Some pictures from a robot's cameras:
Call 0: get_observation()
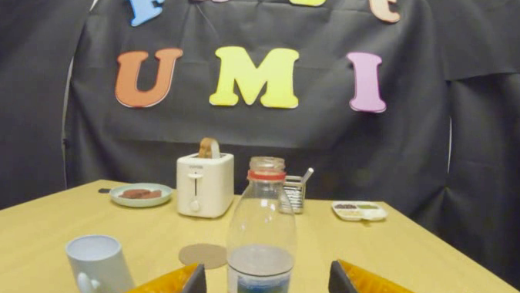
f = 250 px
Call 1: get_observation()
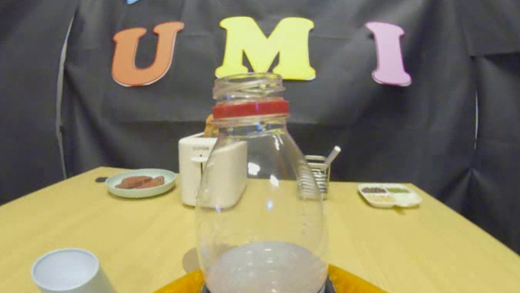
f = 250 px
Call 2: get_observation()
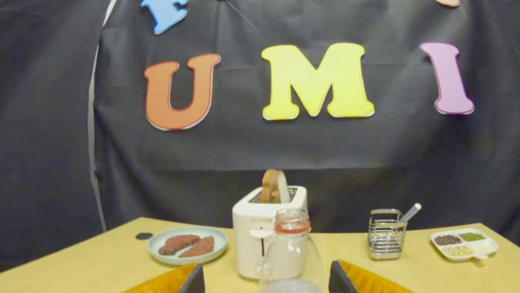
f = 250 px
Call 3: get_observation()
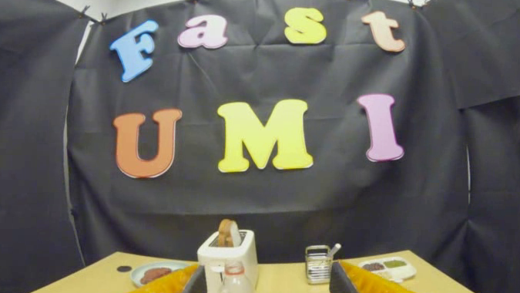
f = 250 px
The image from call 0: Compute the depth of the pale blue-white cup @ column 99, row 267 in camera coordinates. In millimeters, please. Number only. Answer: 212
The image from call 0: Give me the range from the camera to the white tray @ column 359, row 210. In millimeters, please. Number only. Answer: 685
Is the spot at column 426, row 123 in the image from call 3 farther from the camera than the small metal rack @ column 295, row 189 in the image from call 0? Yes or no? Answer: yes
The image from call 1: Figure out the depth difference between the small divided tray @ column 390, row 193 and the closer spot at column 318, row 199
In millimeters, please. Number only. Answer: 502
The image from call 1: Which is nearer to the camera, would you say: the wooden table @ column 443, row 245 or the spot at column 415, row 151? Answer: wooden table @ column 443, row 245
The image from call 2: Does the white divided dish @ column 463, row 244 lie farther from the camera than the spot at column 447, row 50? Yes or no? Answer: no
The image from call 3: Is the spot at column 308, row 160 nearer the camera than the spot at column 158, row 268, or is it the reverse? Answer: spot at column 158, row 268
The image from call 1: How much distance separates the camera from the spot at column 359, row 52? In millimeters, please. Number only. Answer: 813
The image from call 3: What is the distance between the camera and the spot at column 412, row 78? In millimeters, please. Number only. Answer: 921
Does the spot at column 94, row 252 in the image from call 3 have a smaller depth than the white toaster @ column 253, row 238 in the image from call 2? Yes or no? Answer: no
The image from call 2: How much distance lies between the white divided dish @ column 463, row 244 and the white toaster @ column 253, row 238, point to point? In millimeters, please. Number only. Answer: 500
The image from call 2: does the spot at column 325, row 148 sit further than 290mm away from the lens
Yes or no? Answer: yes
